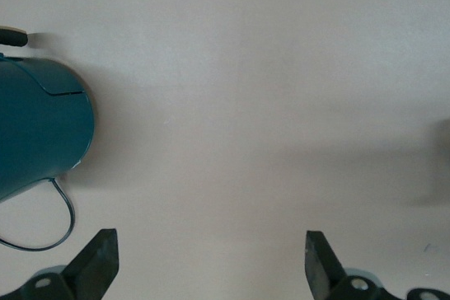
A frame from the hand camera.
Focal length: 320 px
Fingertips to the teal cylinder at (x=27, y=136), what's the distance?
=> 14.2 inches
